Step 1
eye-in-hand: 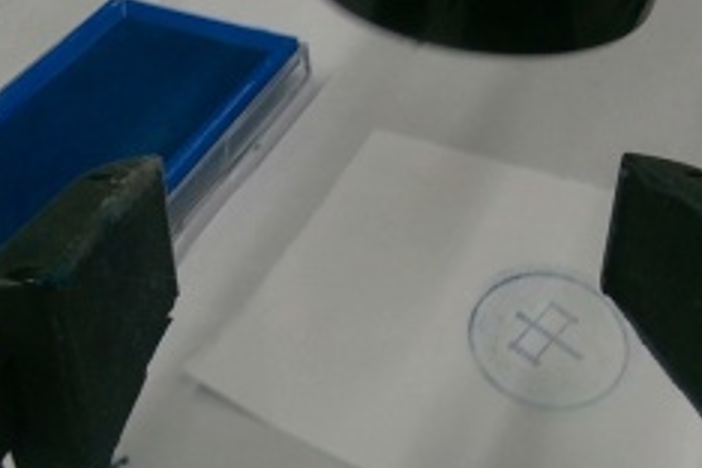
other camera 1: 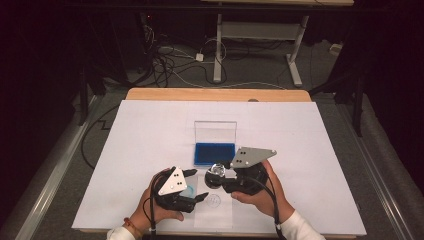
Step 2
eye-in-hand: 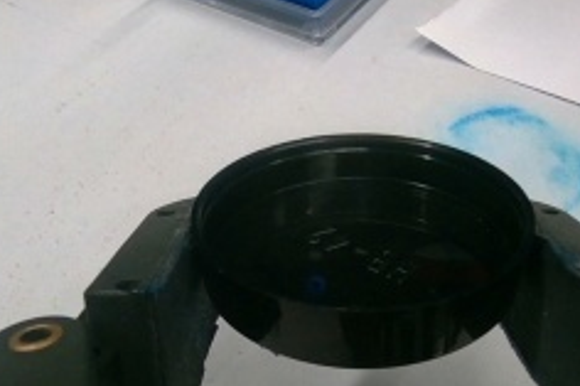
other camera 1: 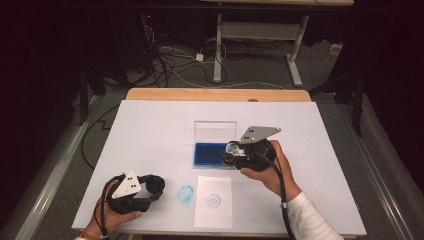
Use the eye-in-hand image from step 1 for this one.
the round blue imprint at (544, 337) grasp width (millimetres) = 39
